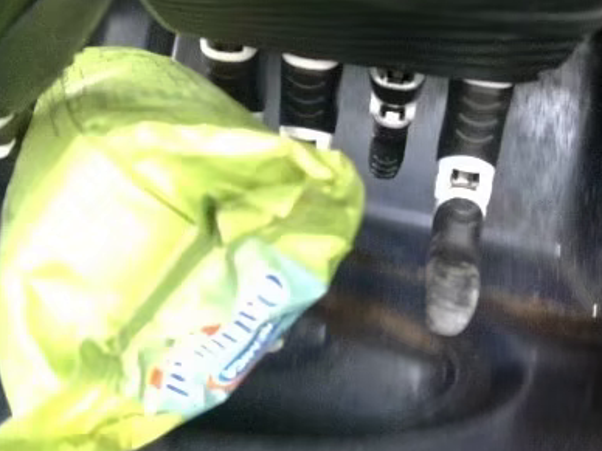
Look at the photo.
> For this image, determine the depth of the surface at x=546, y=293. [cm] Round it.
around 28 cm
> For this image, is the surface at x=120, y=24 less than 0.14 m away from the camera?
no
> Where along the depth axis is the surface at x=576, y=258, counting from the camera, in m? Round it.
around 0.28 m
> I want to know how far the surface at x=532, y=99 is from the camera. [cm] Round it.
around 30 cm
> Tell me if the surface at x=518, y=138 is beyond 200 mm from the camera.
yes
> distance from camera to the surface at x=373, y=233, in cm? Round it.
around 33 cm
